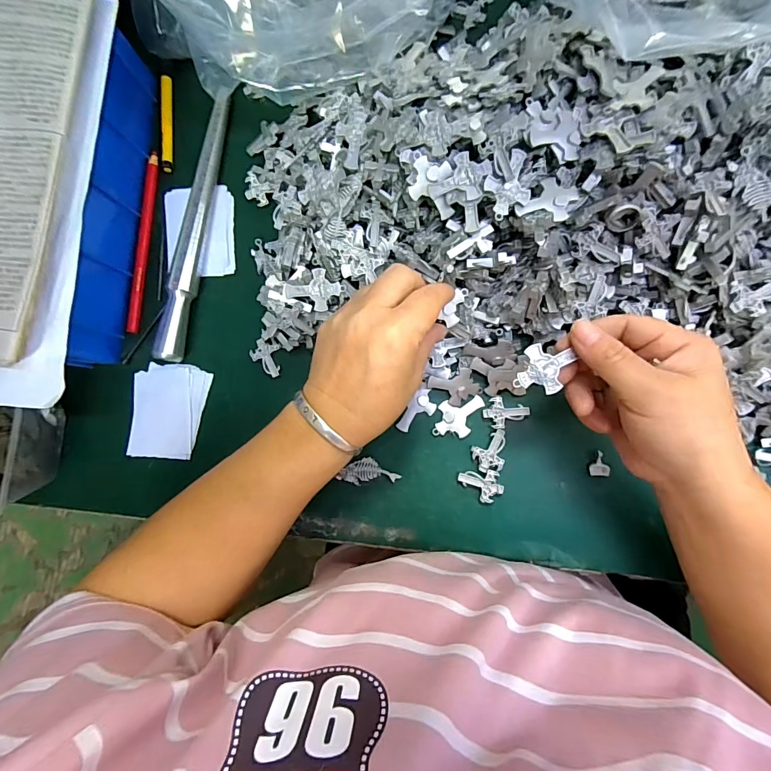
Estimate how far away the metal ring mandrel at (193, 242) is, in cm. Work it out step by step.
Edges: (222, 88), (165, 362)
Physical span across the view ≈ 23.8 cm
Span in the image = √((222 - 165)² + (362 - 88)²) = 280 px
Focal length ≈ 400 px
Distance = focal length × physical span / span in the image = 400 × 23.8 / 280 = 34.0 cm
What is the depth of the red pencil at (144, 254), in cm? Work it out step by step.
Edges: (155, 153), (132, 334)
Physical span across the view ≈ 16.1 cm
Span in the image = √((155 - 132)² + (334 - 153)²) = 182 px
Distance = focal length × physical span / span in the image = 400 × 16.1 / 182 = 35.4 cm
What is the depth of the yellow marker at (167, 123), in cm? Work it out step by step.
Edges: (166, 75), (167, 173)
Physical span across the view ≈ 8.8 cm
Span in the image = √((167 - 166)² + (173 - 75)²) = 98 px
Distance = focal length × physical span / span in the image = 400 × 8.8 / 98 = 35.9 cm
